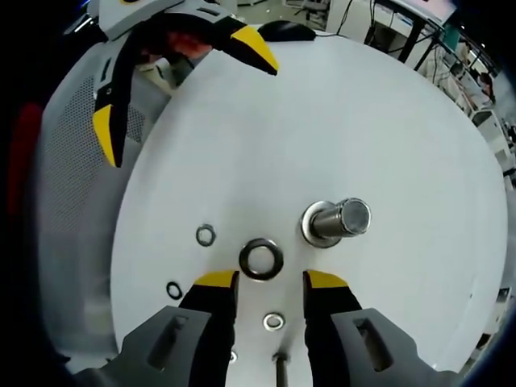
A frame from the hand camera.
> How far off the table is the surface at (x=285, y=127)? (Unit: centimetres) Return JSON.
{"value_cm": 0.0}
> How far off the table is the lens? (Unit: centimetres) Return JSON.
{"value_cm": 13.8}
